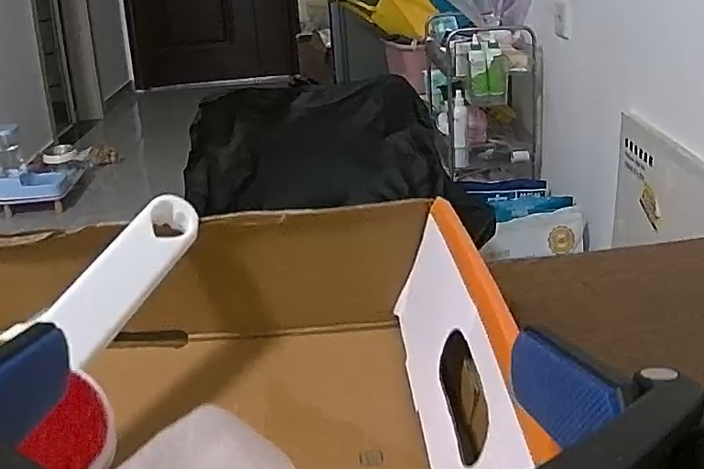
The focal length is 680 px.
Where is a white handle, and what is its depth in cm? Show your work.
Position in the image: (99, 303)
Endpoints: (89, 266), (133, 315)
Apparent size = sqrt((133 - 89)^2 + (315 - 266)^2) = 66 px
Actual size: about 2.8 cm
Distance from the camera = focal length * actual size / apparent size = 680 * 2.8 / 66 = 28.8 cm
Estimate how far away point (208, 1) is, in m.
4.486
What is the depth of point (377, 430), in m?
0.273
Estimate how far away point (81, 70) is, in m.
3.734
